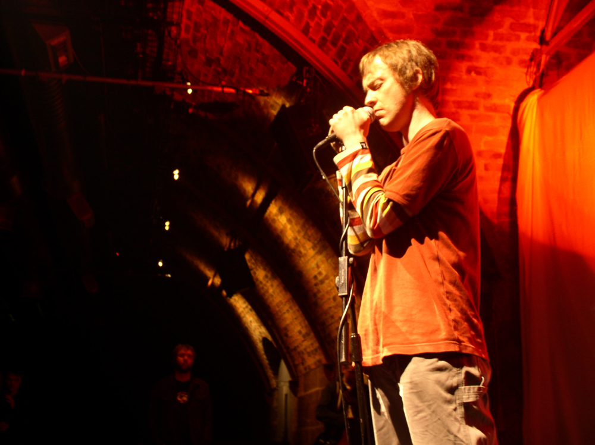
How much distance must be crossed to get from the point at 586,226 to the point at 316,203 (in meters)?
3.79

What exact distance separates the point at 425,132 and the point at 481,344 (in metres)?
0.66

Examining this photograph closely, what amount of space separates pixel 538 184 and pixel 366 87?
250 cm

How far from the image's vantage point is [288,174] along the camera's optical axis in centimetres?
721

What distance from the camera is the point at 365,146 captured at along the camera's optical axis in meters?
1.73

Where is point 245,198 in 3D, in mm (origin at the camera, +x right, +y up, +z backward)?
(-861, 399, -8797)

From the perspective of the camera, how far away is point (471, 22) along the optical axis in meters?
4.41

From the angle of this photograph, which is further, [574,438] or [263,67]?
[263,67]

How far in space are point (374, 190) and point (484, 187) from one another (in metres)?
2.92

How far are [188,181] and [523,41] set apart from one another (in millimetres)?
6665

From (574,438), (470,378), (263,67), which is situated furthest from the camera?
(263,67)

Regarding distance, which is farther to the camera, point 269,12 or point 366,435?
point 269,12

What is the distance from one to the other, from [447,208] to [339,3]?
129 inches

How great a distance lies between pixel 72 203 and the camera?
7.00 meters

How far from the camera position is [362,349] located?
5.29 feet

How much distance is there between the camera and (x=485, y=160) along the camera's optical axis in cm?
426

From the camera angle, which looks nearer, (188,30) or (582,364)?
(582,364)

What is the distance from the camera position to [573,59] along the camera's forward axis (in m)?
4.47

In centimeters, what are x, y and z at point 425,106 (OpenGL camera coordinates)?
(45, 41, -186)

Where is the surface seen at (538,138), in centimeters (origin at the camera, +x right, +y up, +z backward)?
(182, 63, -400)

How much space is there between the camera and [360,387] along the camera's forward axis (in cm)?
153

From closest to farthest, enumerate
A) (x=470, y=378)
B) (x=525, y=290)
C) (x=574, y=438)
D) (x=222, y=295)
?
(x=470, y=378)
(x=574, y=438)
(x=525, y=290)
(x=222, y=295)

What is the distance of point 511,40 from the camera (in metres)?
4.40
